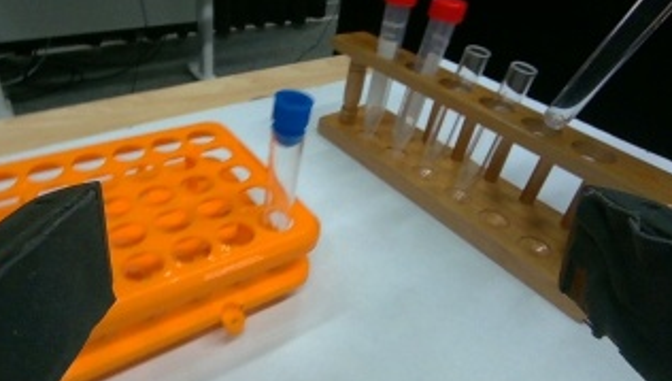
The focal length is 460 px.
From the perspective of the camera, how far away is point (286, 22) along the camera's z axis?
2.524m

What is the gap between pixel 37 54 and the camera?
5.794 ft

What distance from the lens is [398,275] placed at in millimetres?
281

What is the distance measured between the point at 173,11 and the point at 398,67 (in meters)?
1.610

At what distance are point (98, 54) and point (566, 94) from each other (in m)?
2.083

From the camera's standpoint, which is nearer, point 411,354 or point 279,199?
point 279,199

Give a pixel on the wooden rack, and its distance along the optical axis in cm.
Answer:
(522, 216), 32.3 cm

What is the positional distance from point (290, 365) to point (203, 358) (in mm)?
42

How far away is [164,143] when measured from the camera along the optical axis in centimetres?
27.9

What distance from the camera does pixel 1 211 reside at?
0.205 metres

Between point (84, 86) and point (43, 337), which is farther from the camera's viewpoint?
point (84, 86)

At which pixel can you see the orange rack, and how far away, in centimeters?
(160, 237), 20.7 centimeters

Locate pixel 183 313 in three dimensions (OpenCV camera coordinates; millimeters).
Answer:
(-69, 56, 204)

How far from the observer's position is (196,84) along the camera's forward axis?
49.0cm

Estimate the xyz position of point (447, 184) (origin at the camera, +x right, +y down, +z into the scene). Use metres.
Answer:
(0.079, -0.005, 0.341)

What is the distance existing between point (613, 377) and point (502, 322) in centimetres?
5.5

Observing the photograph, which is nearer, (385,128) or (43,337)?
(43,337)

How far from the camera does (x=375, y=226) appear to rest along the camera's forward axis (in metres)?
0.313

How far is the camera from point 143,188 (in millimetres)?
233
